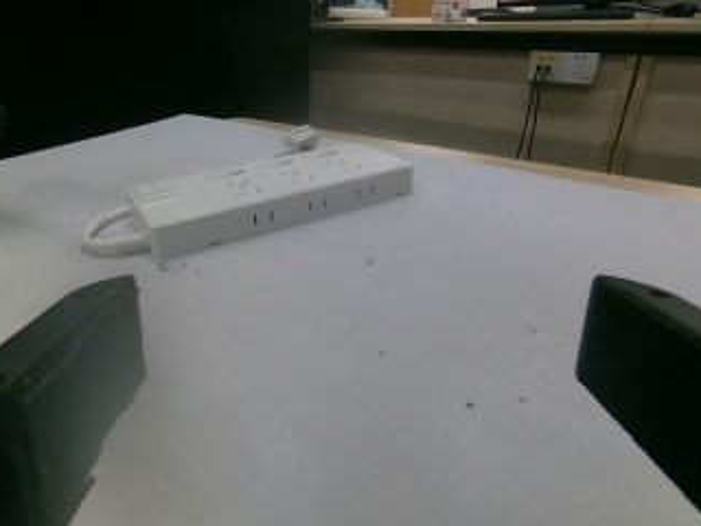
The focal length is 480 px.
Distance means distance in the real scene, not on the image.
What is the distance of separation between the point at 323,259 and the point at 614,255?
0.181m

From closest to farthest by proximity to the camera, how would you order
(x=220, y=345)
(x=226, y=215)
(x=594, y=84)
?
(x=220, y=345) → (x=226, y=215) → (x=594, y=84)

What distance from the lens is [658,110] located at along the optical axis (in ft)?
4.371

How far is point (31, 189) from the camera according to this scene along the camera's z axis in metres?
0.417

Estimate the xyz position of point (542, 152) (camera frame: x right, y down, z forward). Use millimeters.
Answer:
(595, -345, 1526)

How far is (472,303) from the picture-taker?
0.260 m

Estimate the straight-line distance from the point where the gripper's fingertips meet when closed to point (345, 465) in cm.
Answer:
8.7

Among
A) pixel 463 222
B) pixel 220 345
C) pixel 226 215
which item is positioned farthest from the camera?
pixel 463 222

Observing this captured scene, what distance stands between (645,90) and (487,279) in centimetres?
134.9

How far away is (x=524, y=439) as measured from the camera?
7.16 inches

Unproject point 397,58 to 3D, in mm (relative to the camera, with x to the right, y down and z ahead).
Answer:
(158, -696, 1628)

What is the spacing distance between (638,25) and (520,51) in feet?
0.956

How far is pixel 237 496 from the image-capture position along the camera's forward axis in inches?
6.25

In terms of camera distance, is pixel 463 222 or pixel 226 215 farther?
pixel 463 222

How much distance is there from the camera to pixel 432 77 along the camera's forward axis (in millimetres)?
1593

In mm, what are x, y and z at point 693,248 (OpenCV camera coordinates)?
(214, -9, 312)

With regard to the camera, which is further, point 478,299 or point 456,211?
point 456,211

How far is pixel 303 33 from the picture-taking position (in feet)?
3.831

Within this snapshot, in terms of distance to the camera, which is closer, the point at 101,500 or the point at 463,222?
the point at 101,500

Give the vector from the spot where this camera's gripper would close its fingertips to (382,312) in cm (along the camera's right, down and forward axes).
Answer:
(1.6, 2.0, 14.0)

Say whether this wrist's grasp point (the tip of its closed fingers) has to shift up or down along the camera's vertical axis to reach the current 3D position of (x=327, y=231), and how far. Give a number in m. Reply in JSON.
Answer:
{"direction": "up", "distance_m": 0.029}

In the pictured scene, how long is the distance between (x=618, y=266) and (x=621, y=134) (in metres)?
1.310

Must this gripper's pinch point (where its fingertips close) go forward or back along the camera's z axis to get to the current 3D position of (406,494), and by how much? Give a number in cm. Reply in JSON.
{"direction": "forward", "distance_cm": 4.8}

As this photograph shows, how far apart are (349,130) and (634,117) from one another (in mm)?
929

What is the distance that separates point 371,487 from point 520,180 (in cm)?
32.9

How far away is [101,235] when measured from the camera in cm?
33.5

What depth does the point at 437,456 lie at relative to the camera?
174 millimetres
